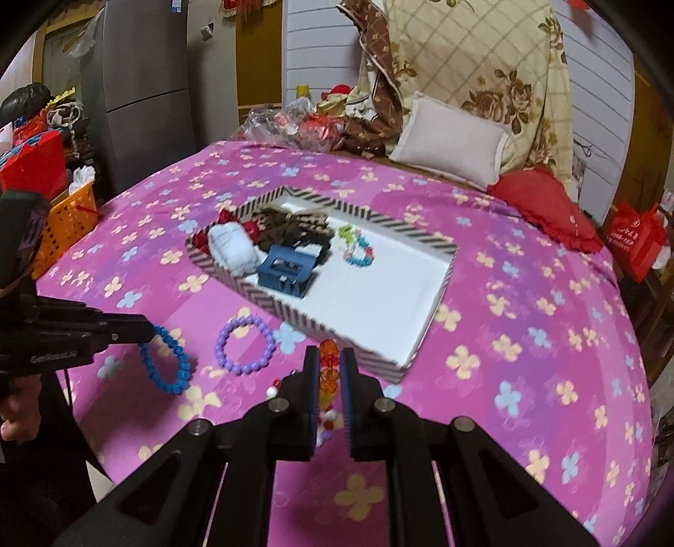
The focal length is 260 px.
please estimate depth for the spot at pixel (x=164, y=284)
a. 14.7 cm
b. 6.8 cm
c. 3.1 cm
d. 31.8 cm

d.

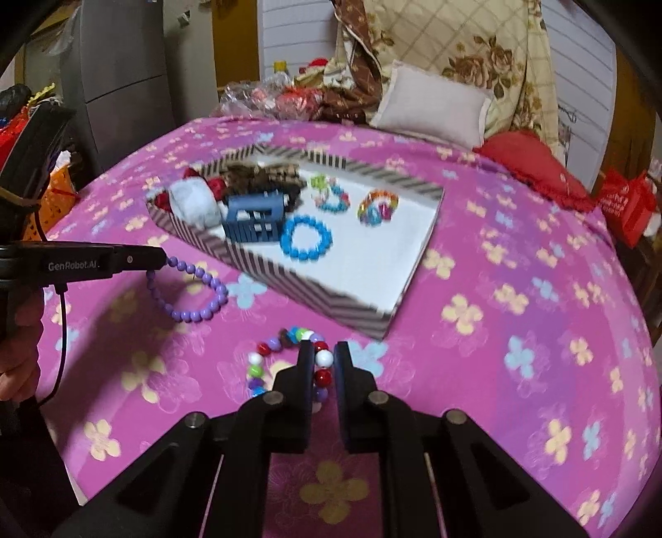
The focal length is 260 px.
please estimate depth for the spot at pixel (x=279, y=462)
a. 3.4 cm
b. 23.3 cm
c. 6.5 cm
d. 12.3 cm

d.

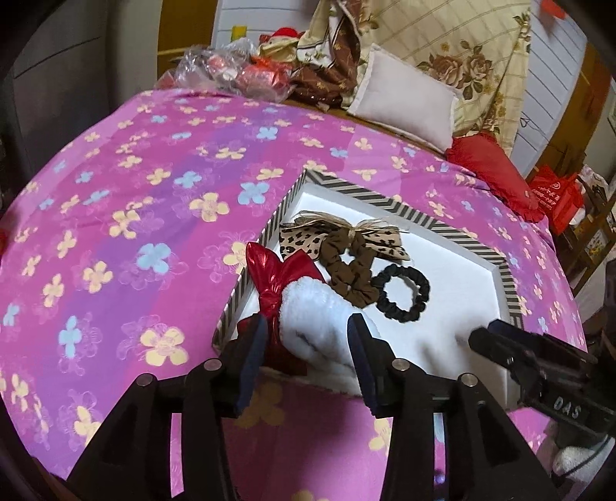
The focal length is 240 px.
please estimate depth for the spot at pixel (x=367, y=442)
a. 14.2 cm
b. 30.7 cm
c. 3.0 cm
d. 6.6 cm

a.

